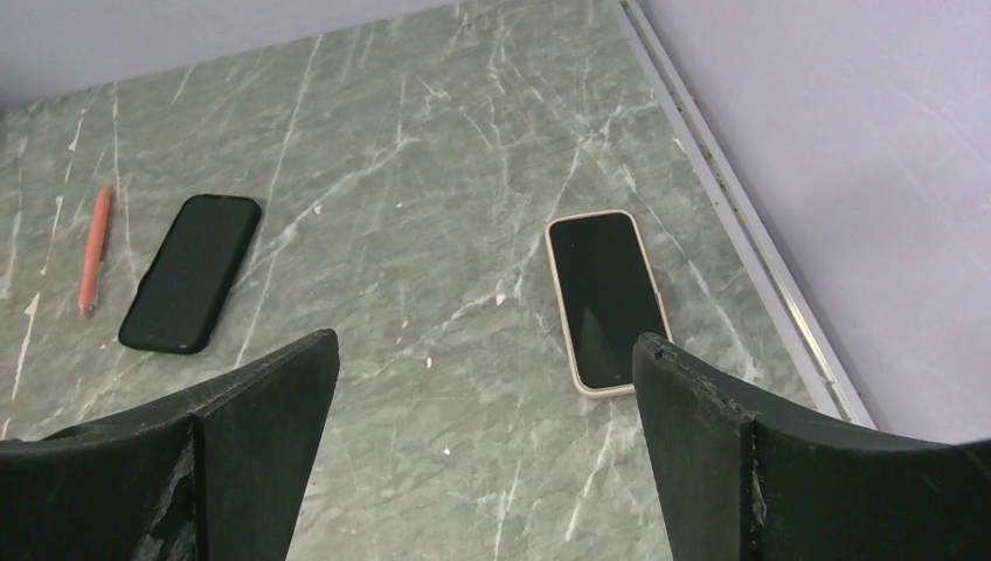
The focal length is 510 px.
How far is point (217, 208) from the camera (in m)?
0.464
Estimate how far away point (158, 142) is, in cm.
52.8
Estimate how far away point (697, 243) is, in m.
0.418
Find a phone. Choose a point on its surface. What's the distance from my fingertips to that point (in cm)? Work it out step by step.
Where the fingertips would meet: pixel (485, 342), depth: about 14.9 cm
Phone: pixel (184, 286), depth: about 42.8 cm
Ahead = object depth - fingertip depth = 42.8 - 14.9 = 27.9 cm
Right of the fingertips: about -26.7 cm
Down from the fingertips: about -1.1 cm
Distance = sqrt(ahead^2 + right^2 + down^2) = sqrt(27.9^2 + (-26.7)^2 + (-1.1)^2) = 38.6 cm
